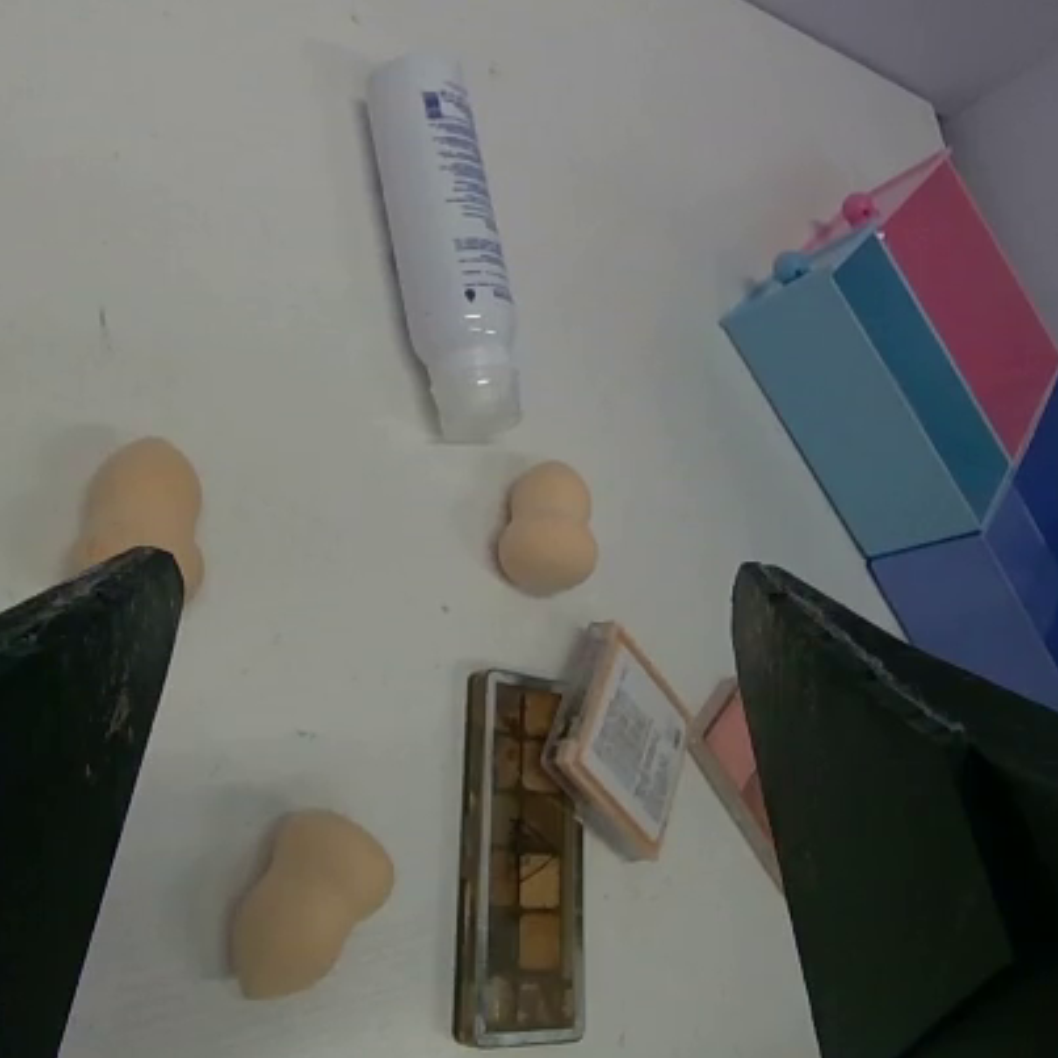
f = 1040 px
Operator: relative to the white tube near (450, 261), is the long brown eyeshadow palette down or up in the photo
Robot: Down.
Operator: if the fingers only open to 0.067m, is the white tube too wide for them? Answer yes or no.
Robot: No.
